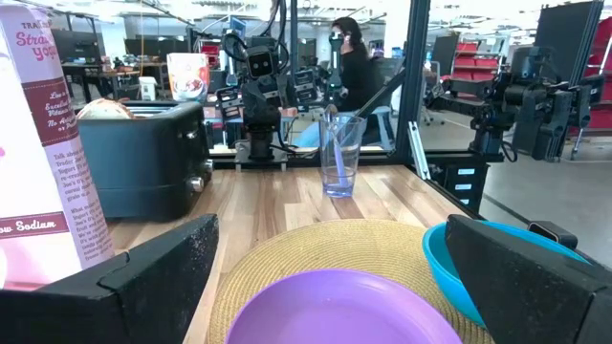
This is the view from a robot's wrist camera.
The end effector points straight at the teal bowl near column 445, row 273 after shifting 116 mm to the right and 128 mm down.
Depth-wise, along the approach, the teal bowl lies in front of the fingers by 140 mm.
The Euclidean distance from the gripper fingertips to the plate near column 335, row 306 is 247 mm.
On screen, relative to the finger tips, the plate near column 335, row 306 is lower.
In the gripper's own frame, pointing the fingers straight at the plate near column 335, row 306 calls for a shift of 18 mm to the right and 186 mm down.
